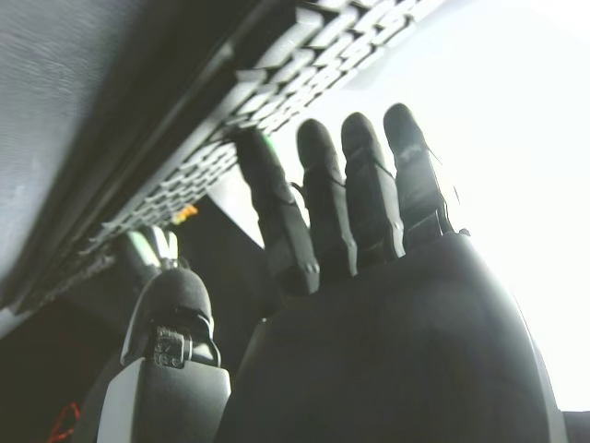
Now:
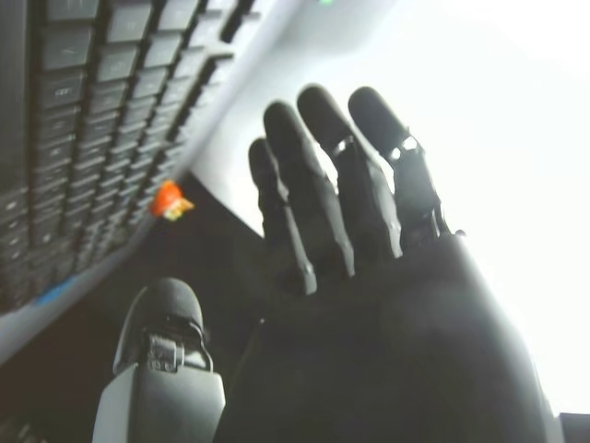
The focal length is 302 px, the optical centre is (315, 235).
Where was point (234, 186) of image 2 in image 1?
[234, 196]
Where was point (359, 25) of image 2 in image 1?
[369, 68]
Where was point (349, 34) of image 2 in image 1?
[359, 75]
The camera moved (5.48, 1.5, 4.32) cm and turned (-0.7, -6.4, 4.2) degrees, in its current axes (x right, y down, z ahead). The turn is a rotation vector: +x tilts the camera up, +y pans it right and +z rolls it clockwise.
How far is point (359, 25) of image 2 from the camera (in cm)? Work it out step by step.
Match in image 1: (369, 68)
Lens distortion: small
With the camera's turn undone = (369, 68) rotated by (0.7, 6.4, -4.2) degrees = (392, 54)
Parallax in x = 392 - 359 = 33 px
Pixels from centre = 392 - 315 = 77 px
Depth = (focal length * move right - pixels from centre * move ahead) / parallax = (302 * 5.48 - 77 * 4.32) / 33 = (1654.96 - 332.64) / 33 = 1322.32 / 33 = 40.1 cm
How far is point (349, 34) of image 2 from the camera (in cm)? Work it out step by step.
Match in image 1: (359, 75)
Lens distortion: small
With the camera's turn undone = (359, 75) rotated by (0.7, 6.4, -4.2) degrees = (382, 63)
Parallax in x = 382 - 349 = 33 px
Pixels from centre = 382 - 315 = 67 px
Depth = (focal length * move right - pixels from centre * move ahead) / parallax = (302 * 5.48 - 67 * 4.32) / 33 = (1654.96 - 289.44) / 33 = 1365.52 / 33 = 41.4 cm
